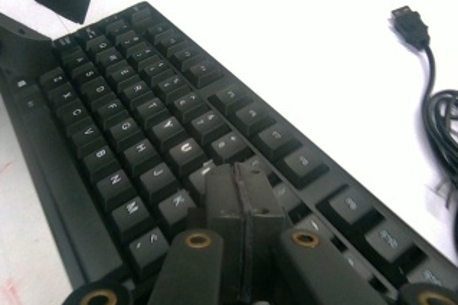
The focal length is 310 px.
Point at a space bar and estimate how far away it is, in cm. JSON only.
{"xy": [97, 255], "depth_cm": 13.1}
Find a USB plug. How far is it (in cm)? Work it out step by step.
Position in the image: (409, 25)
Endpoints: (401, 34), (420, 20)
Size in pixels = sqrt((420 - 401)^2 + (34 - 20)^2) = 24 px
Physical size: about 1.6 cm
Depth = focal length * physical size / size in pixels = 310 * 1.6 / 24 = 20.7 cm
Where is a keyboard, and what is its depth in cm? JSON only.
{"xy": [140, 115], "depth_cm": 17.3}
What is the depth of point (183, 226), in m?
0.134
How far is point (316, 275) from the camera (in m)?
0.060
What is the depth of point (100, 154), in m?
0.160
